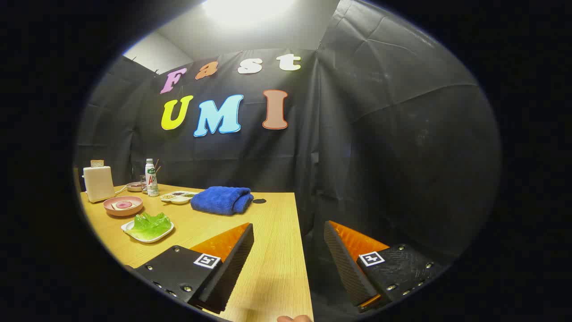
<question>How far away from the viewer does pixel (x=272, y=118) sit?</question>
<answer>Roughly 63.7 cm.</answer>
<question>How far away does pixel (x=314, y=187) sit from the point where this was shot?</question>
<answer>Roughly 65.0 cm.</answer>
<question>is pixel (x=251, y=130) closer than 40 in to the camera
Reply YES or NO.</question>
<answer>YES.</answer>
